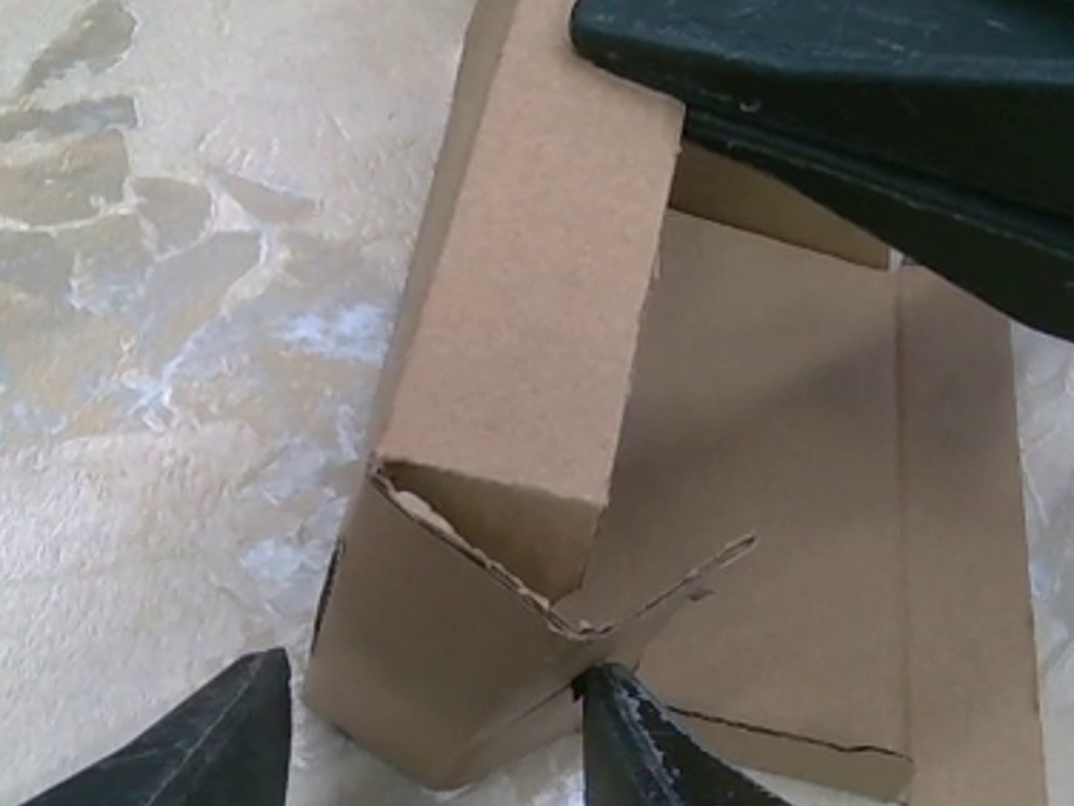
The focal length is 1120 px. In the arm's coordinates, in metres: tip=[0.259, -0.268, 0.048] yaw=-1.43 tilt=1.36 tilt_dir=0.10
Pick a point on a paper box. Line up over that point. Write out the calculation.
Paper box: at (529, 295)
Spot straight below the gripper: (436, 687)
Gap right in the image ≈ 0.002 m
Gap up in the image ≈ 0.025 m
Image right, in the arm's axes = (cos(yaw), sin(yaw)) = (cos(-1.43), sin(-1.43)) = (0.140, -0.990)
Image up, in the arm's axes = (-sin(yaw), cos(yaw)) = (0.990, 0.140)
Move = gap right × image right + gap up × image up = 0.002 × (0.140, -0.990) + 0.025 × (0.990, 0.140) = (0.025, 0.002) m
Goal = tip + move = (0.259, -0.268) + (0.025, 0.002) = (0.284, -0.266) m
Distance to move = √(0.025² + 0.002²) = 0.025 m
Lined up before moving (within 0.02 m)? 0.025 ≥ 0.02, so no
